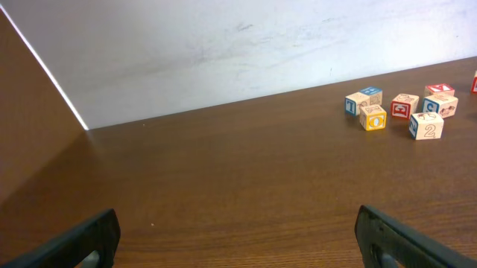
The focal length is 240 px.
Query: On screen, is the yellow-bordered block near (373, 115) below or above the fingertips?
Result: above
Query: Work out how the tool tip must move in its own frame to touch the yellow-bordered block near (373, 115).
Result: right 213 mm / down 68 mm / forward 285 mm
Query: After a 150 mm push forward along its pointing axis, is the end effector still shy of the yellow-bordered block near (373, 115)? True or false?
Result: true
